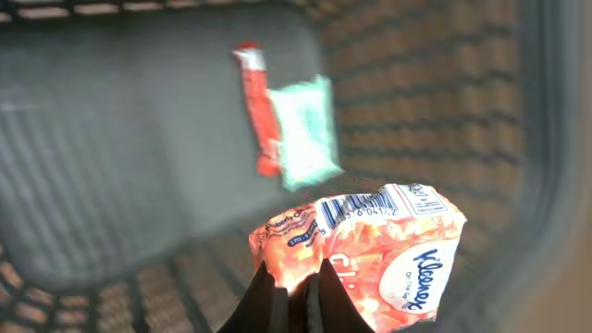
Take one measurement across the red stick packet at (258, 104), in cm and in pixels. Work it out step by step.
True size ≈ 15.0 cm
Edges: (246, 44), (273, 174)
Size in pixels = √((273 − 246)² + (174 − 44)²) = 133 px
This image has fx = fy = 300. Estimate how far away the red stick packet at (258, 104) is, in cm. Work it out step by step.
Depth = focal length × true size / size in pixels = 300 × 15.0 / 133 = 33.8 cm
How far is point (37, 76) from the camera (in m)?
0.247
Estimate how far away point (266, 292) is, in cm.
7.0
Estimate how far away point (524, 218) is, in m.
0.241
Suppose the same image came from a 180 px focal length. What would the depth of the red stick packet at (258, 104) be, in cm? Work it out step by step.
Depth = focal length × true size / size in pixels = 180 × 15.0 / 133 = 20.3 cm
